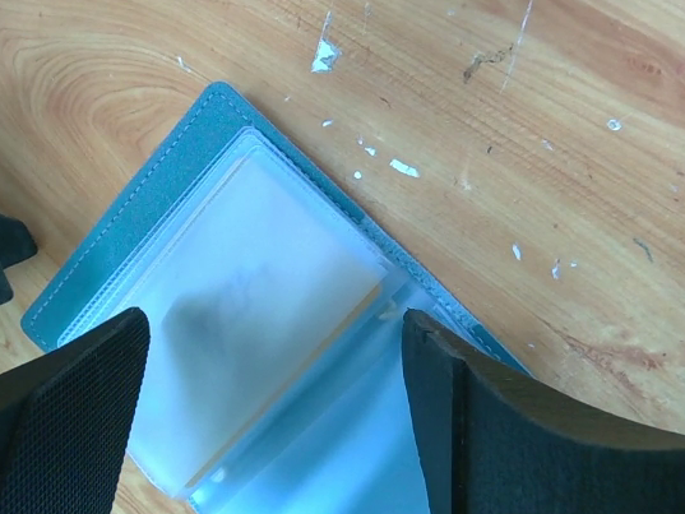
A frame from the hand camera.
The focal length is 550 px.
**distance from camera to the spot at pixel (56, 330), in meters?**
approximately 0.167 m

**Report the point-to-point distance between the spot at pixel (110, 416) and the spot at pixel (218, 205). Use meters.**
approximately 0.062 m

**Figure out whether the spot at pixel (297, 343) or the spot at pixel (110, 416) is nearer the camera.**
the spot at pixel (110, 416)

**The spot at pixel (272, 167) is how far from the spot at pixel (56, 330), in meters?**
approximately 0.088 m

